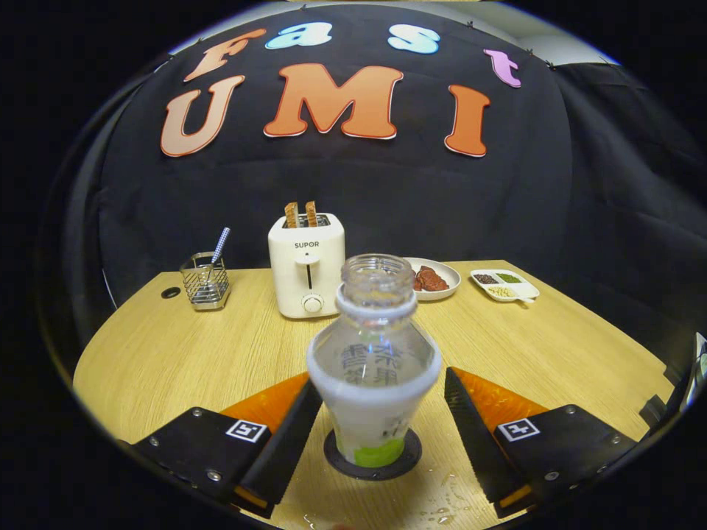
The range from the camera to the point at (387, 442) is 11.5 cm.
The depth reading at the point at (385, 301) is 9.0 cm.
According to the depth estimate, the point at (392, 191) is 62.5 cm from the camera.
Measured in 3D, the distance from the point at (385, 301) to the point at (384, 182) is 59.3 cm.
